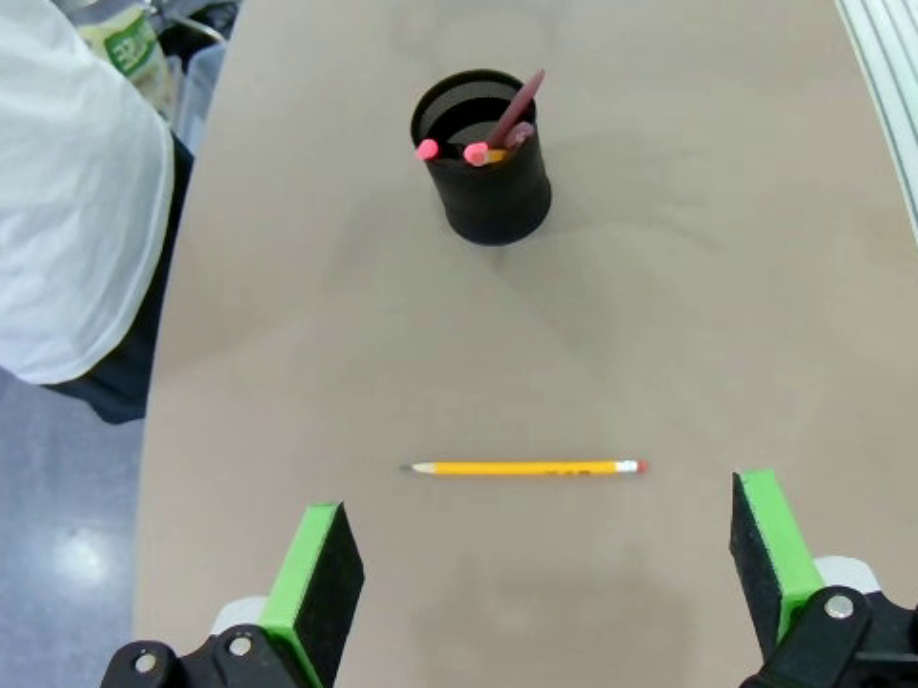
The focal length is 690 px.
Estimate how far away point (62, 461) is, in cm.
153.2
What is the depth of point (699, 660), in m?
0.387
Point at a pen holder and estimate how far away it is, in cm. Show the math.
Pixel: (498, 203)
Endpoints: (464, 74), (496, 243)
Apparent size = √((496 − 464)² + (243 − 74)²) = 172 px
Physical size ≈ 12.3 cm
Depth = focal length × physical size ÷ apparent size = 690 × 12.3 ÷ 172 = 49.3 cm
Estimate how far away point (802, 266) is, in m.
0.474
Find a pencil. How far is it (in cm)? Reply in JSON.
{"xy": [435, 469], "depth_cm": 45.1}
